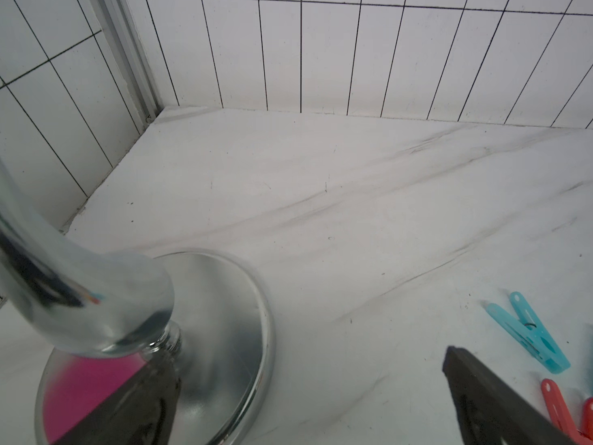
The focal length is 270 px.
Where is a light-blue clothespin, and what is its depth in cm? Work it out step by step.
Position in the image: (525, 329)
Endpoints: (520, 343), (541, 322)
Size in pixels = sqrt((541 - 520)**2 + (343 - 322)**2) = 30 px
Real size ~ 2.4 cm
Distance = focal length * real size / size in pixels = 270 * 2.4 / 30 = 21.6 cm
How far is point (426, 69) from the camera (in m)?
0.395
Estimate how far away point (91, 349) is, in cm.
11.1
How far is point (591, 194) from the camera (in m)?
0.319
